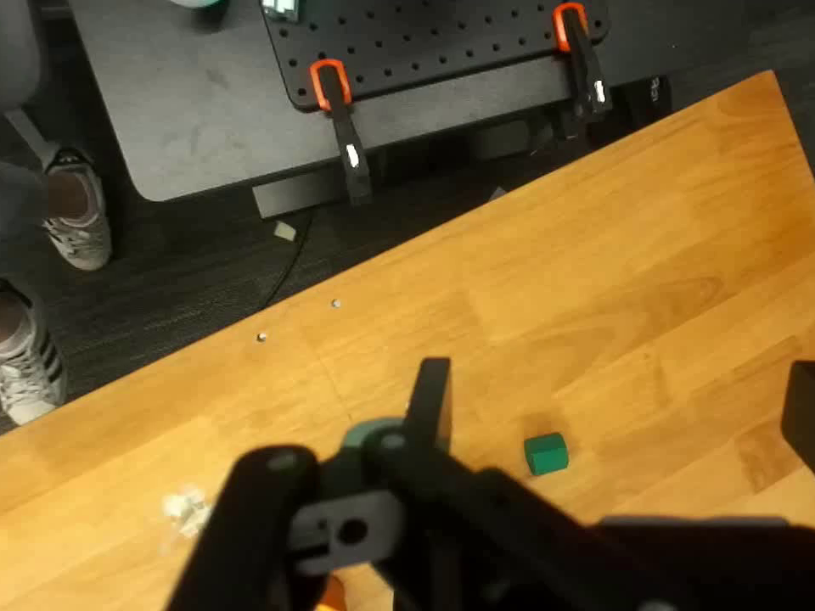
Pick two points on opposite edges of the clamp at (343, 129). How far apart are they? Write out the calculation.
Actual span ≈ 12.2 cm
Opposite edges: (324, 60), (365, 203)
Apparent span = sqrt((365 - 324)^2 + (203 - 60)^2) = 149 px
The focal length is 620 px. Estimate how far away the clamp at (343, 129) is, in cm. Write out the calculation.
Depth = focal length * actual span / apparent span = 620 * 12.2 / 149 = 50.8 cm
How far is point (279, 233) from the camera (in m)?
1.274
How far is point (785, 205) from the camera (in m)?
0.725
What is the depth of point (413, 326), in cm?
65.2
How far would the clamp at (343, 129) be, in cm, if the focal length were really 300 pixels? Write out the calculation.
Depth = focal length * actual span / apparent span = 300 * 12.2 / 149 = 24.6 cm
